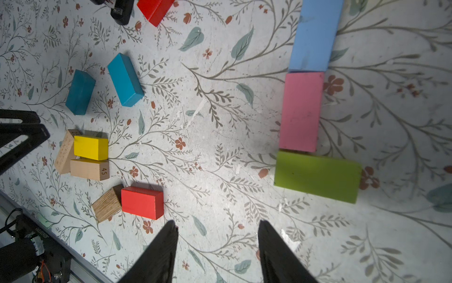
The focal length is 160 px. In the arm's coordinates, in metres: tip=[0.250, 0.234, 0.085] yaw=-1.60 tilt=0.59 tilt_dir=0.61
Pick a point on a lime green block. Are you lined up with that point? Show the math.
Lime green block: pixel (322, 176)
Spot straight below the gripper: (247, 190)
Gap right in the picture ~ 0.065 m
Gap up in the picture ~ 0.023 m
Picture right, in the arm's axes = (cos(yaw), sin(yaw)) = (cos(-1.60), sin(-1.60)) = (-0.029, -1.000)
Picture up, in the arm's axes = (-sin(yaw), cos(yaw)) = (1.000, -0.029)
Move = gap right * picture right + gap up * picture up = 0.065 * (-0.029, -1.000) + 0.023 * (1.000, -0.029) = (0.021, -0.066) m
Goal = tip + move = (0.250, 0.234) + (0.021, -0.066) = (0.271, 0.168) m
Length of the move = sqrt(0.021**2 + (-0.066)**2) = 0.069 m
Lined up (within 0.02 m)? 0.069 >= 0.02, so no
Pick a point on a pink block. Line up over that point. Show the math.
Pink block: pixel (302, 102)
Spot straight below the gripper: (247, 190)
Gap right in the picture ~ 0.050 m
Gap up in the picture ~ 0.079 m
Picture right, in the arm's axes = (cos(yaw), sin(yaw)) = (cos(-1.60), sin(-1.60)) = (-0.029, -1.000)
Picture up, in the arm's axes = (-sin(yaw), cos(yaw)) = (1.000, -0.029)
Move = gap right * picture right + gap up * picture up = 0.050 * (-0.029, -1.000) + 0.079 * (1.000, -0.029) = (0.078, -0.052) m
Goal = tip + move = (0.250, 0.234) + (0.078, -0.052) = (0.328, 0.182) m
Length of the move = sqrt(0.078**2 + (-0.052)**2) = 0.094 m
Lined up before the move (within 0.02 m)? 0.094 >= 0.02, so no
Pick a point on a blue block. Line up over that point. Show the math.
Blue block: pixel (121, 70)
Spot straight below the gripper: (247, 190)
Gap right in the picture ~ -0.162 m
Gap up in the picture ~ 0.133 m
Picture right, in the arm's axes = (cos(yaw), sin(yaw)) = (cos(-1.60), sin(-1.60)) = (-0.029, -1.000)
Picture up, in the arm's axes = (-sin(yaw), cos(yaw)) = (1.000, -0.029)
Move = gap right * picture right + gap up * picture up = -0.162 * (-0.029, -1.000) + 0.133 * (1.000, -0.029) = (0.138, 0.158) m
Goal = tip + move = (0.250, 0.234) + (0.138, 0.158) = (0.388, 0.392) m
Length of the move = sqrt(0.138**2 + 0.158**2) = 0.210 m
Lined up before the move (within 0.02 m)? 0.210 >= 0.02, so no
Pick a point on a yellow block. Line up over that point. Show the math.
Yellow block: pixel (90, 146)
Spot straight below the gripper: (247, 190)
Gap right in the picture ~ -0.233 m
Gap up in the picture ~ 0.038 m
Picture right, in the arm's axes = (cos(yaw), sin(yaw)) = (cos(-1.60), sin(-1.60)) = (-0.029, -1.000)
Picture up, in the arm's axes = (-sin(yaw), cos(yaw)) = (1.000, -0.029)
Move = gap right * picture right + gap up * picture up = -0.233 * (-0.029, -1.000) + 0.038 * (1.000, -0.029) = (0.045, 0.232) m
Goal = tip + move = (0.250, 0.234) + (0.045, 0.232) = (0.295, 0.466) m
Length of the move = sqrt(0.045**2 + 0.232**2) = 0.236 m
Lined up before the move (within 0.02 m)? 0.236 >= 0.02, so no
